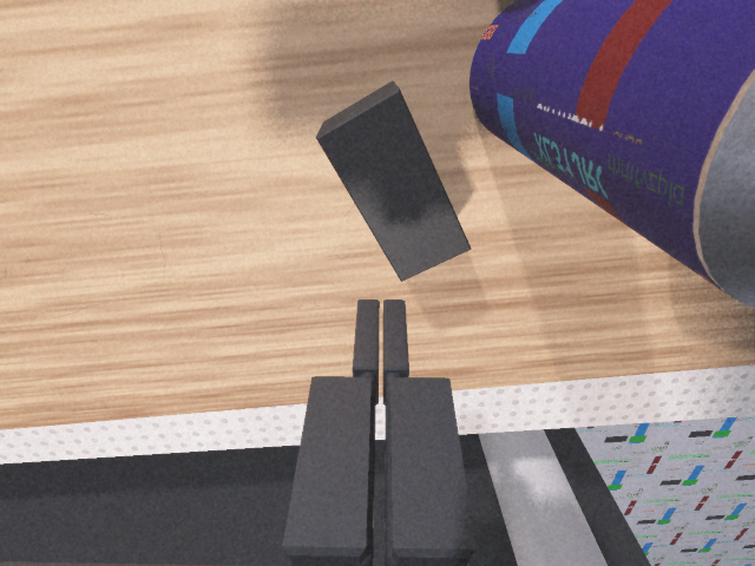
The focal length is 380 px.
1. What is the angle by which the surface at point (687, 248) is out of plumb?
1 degree
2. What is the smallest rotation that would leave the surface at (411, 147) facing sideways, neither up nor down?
90 degrees
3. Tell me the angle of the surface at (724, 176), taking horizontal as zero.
45 degrees
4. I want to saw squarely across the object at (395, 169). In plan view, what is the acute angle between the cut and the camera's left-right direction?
25 degrees
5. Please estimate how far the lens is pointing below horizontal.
58 degrees
